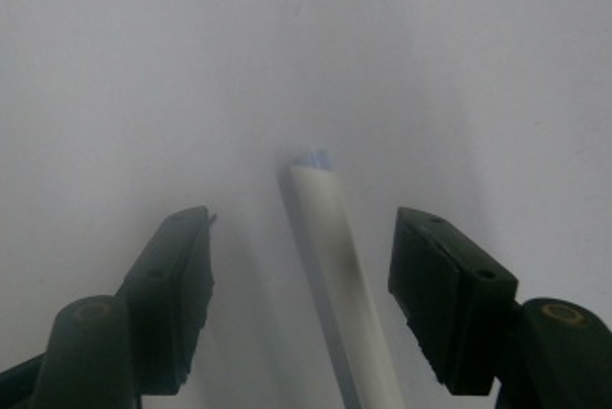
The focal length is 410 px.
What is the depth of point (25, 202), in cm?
11.9
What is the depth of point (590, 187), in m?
0.154
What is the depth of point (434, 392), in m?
0.144
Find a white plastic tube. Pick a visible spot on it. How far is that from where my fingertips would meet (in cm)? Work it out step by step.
Where the fingertips would meet: pixel (301, 252), depth ≈ 11.2 cm
White plastic tube: pixel (339, 274), depth ≈ 13.1 cm
Ahead = object depth − fingertip depth = 13.1 − 11.2 = 1.9 cm
Right of the fingertips ≈ 1.3 cm
Down from the fingertips ≈ 0.8 cm
Distance = √(ahead² + right² + down²) = √(1.9² + 1.3² + 0.8²) = 2.4 cm
